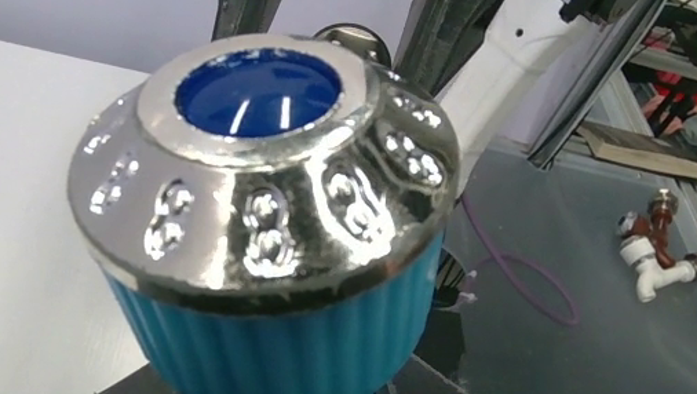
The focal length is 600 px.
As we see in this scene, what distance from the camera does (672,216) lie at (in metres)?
0.86

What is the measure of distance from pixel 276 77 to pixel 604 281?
0.79 metres

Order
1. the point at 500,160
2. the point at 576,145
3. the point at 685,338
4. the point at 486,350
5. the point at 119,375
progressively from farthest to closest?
the point at 576,145 > the point at 500,160 > the point at 685,338 > the point at 486,350 > the point at 119,375

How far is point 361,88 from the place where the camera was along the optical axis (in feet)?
0.21

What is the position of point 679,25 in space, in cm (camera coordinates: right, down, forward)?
(71.8, -37.0, 135.2)

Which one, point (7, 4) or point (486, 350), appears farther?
point (7, 4)

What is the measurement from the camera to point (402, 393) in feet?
0.28

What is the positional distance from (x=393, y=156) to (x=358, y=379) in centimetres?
2.7

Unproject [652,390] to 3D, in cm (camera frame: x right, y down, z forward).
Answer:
(34.2, 21.8, 66.8)

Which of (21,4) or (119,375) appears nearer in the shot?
(119,375)

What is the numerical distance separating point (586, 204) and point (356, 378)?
0.87 metres

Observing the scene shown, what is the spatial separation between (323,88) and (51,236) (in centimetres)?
61.1

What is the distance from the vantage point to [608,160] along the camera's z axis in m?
0.95

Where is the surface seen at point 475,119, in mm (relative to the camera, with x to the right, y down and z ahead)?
(109, -66, 528)

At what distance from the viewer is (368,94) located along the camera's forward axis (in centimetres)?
6.4

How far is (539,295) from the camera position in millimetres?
721

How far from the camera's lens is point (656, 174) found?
3.180 ft

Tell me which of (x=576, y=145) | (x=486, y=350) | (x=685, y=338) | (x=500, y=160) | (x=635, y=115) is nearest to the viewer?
(x=486, y=350)

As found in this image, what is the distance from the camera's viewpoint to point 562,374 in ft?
2.13

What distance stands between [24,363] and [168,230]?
539mm

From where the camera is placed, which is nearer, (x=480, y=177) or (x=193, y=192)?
(x=193, y=192)

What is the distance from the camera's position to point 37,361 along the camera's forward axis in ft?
1.65

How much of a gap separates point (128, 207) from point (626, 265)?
847 millimetres
